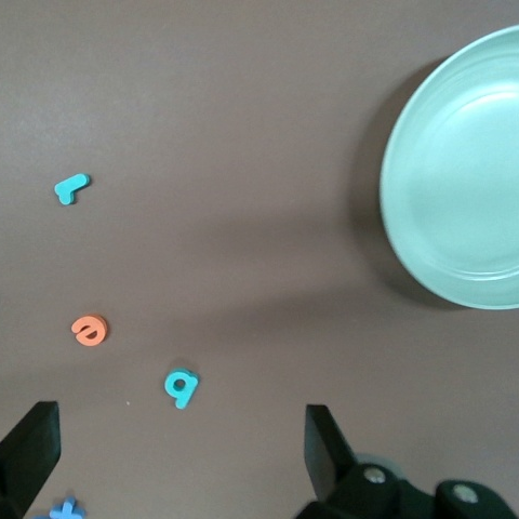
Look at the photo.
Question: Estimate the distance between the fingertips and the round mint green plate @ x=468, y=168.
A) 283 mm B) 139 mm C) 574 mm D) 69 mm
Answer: A) 283 mm

